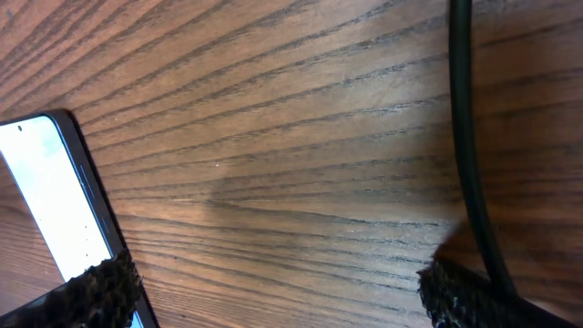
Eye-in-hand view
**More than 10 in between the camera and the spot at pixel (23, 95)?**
no

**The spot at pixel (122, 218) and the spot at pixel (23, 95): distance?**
8.9 cm

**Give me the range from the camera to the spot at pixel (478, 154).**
8.2 cm

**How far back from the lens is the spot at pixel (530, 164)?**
7.7 cm

